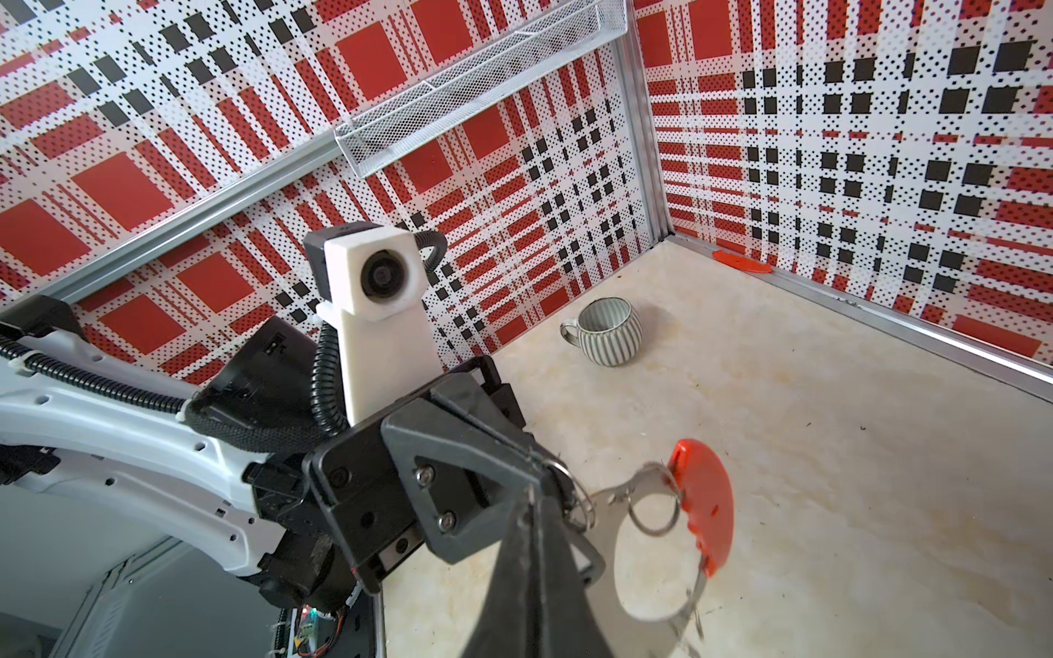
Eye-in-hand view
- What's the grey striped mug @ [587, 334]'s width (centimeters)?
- Just about 9.8 cm.
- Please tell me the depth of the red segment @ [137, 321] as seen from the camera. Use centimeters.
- It's about 54.2 cm away.
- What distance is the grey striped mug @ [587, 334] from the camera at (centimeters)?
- Roughly 56.4 cm.
